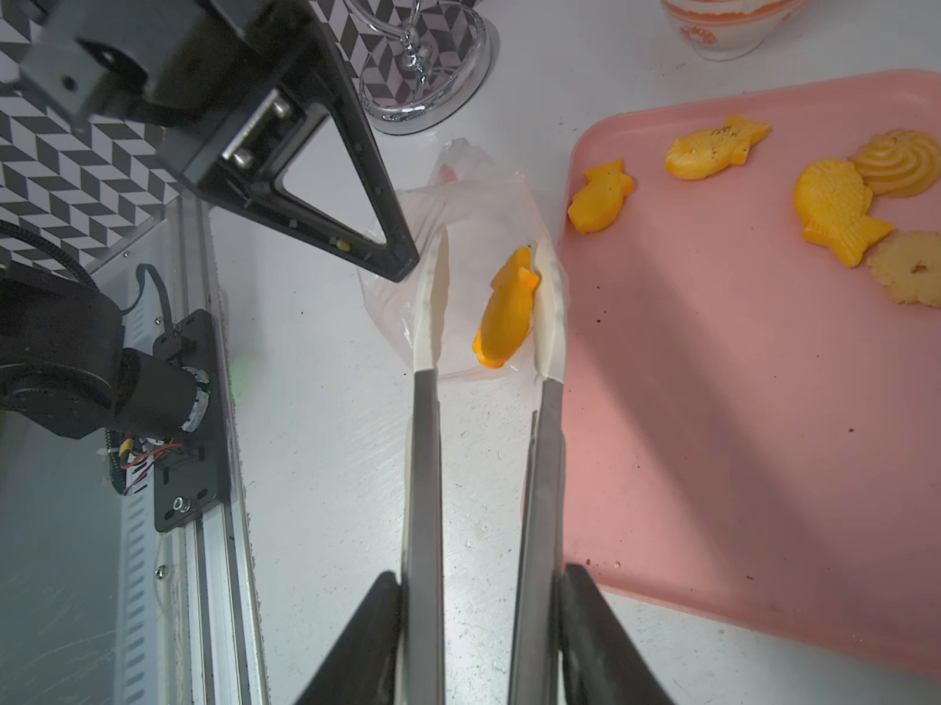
Query: Which way is the pink tray located at (778, 407) from the gripper, left or right? Tell me briefly.
Result: My answer: right.
Query: Which way is the cookie located at (923, 255) from the gripper, left or right? Tell me briefly.
Result: My answer: right.
Query: How far should I advance the hand so its fingertips are level with the pink tray located at (778, 407)? Tell me briefly.
Result: Around 117 millimeters forward.
Query: How far should I advance the hand so its fingertips are level with the cookie located at (923, 255)? Tell me briefly.
Result: Roughly 149 millimeters ahead of the tips.
Query: What up/down adjustment of the end effector, in its own frame, centers it on the cookie located at (923, 255)? Tell me briefly.
Result: 46 millimeters up relative to the gripper axis.
